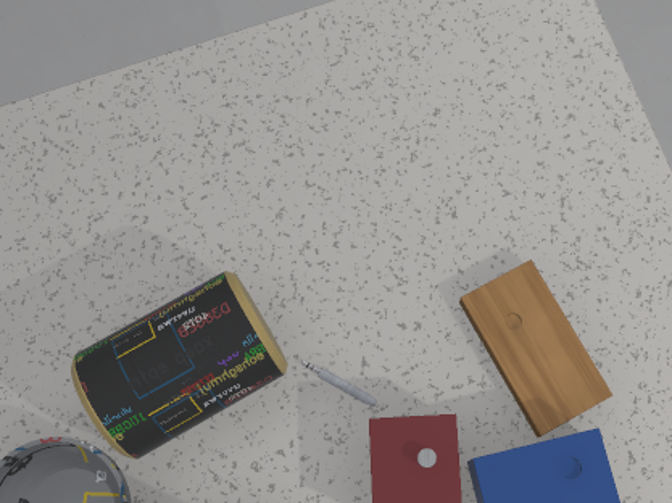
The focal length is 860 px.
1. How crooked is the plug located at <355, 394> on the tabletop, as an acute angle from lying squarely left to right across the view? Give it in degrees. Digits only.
31
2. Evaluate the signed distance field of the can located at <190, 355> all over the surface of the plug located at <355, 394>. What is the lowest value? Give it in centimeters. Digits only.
1.3
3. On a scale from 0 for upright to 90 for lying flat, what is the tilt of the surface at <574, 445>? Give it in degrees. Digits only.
90
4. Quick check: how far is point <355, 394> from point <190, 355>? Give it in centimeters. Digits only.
11.3
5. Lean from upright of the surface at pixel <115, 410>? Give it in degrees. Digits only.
69
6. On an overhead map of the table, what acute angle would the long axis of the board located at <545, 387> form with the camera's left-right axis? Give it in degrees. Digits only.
62
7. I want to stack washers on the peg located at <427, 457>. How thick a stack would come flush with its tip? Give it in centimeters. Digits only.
0.9
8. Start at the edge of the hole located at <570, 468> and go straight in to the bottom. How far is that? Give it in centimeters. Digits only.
0.4
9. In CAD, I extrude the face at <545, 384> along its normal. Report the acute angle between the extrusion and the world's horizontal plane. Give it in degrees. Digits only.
90
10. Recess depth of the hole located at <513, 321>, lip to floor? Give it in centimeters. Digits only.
0.4
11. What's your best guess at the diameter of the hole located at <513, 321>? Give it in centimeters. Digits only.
1.1
